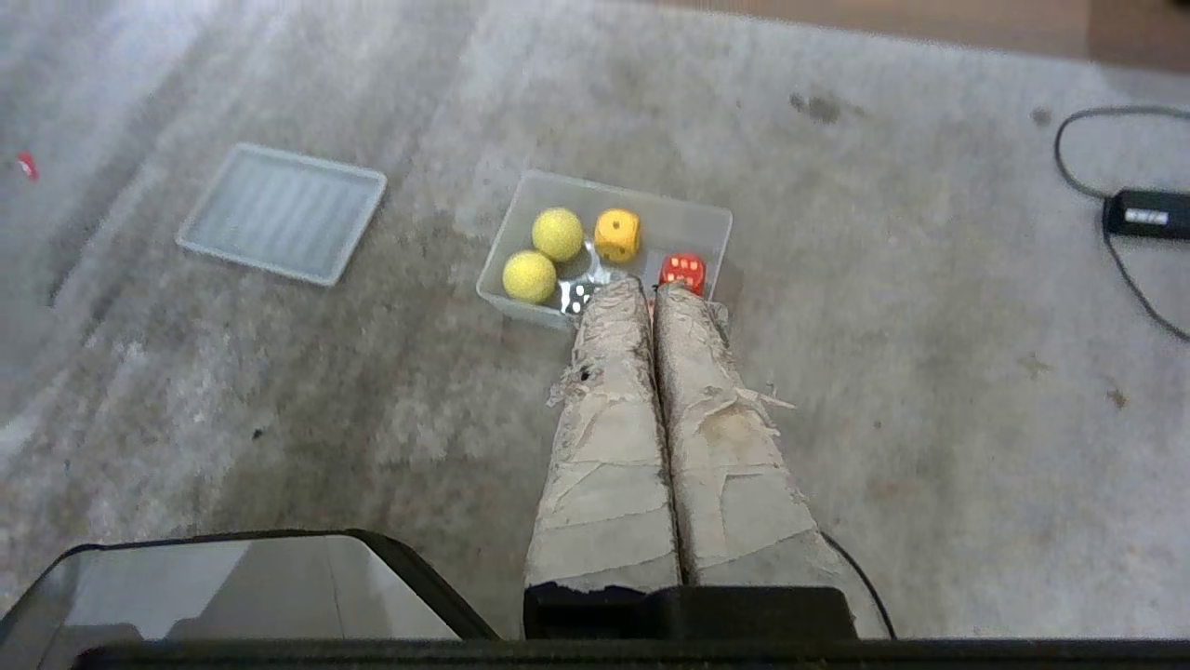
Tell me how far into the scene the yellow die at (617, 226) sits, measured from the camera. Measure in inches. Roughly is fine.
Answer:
29 inches
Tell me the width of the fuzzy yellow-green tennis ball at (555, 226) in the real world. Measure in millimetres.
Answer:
66 millimetres
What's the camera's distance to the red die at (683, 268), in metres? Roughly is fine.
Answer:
0.70 metres
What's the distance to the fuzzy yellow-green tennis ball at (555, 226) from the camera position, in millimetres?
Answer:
730 millimetres
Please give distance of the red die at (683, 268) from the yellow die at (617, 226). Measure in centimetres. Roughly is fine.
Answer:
10 centimetres
